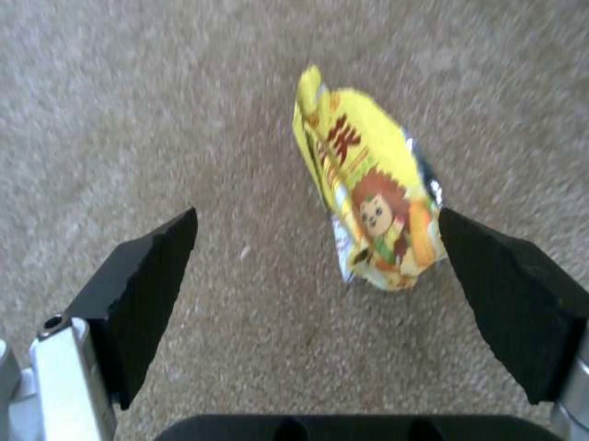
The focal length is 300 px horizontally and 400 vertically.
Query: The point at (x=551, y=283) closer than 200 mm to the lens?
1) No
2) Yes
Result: 2) Yes
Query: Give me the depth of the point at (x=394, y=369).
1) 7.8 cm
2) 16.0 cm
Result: 2) 16.0 cm
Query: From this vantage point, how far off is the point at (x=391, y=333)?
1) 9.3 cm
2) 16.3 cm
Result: 2) 16.3 cm
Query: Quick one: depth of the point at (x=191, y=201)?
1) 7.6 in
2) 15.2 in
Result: 1) 7.6 in
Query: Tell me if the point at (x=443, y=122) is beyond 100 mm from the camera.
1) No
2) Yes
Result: 2) Yes
